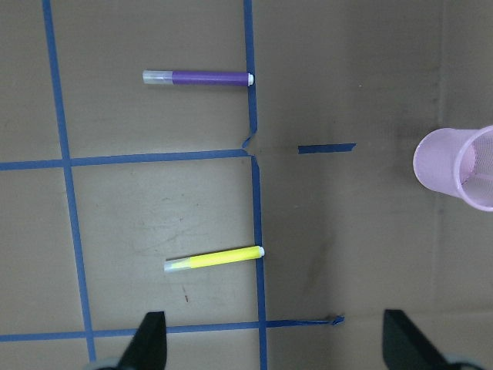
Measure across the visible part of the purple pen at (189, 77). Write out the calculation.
Real size ≈ 13.5 cm
Edge pixels: (142, 77), (253, 79)
Apparent size = sqrt((253 - 142)^2 + (79 - 77)^2) = 111 px
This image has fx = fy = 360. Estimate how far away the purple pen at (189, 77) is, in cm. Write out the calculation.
Depth = focal length * real size / apparent size = 360 * 13.5 / 111 = 43.8 cm
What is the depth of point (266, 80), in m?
0.44
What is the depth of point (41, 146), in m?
0.45
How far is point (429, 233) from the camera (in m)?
0.48
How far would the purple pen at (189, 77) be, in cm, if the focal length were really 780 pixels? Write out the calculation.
Depth = focal length * real size / apparent size = 780 * 13.5 / 111 = 94.9 cm
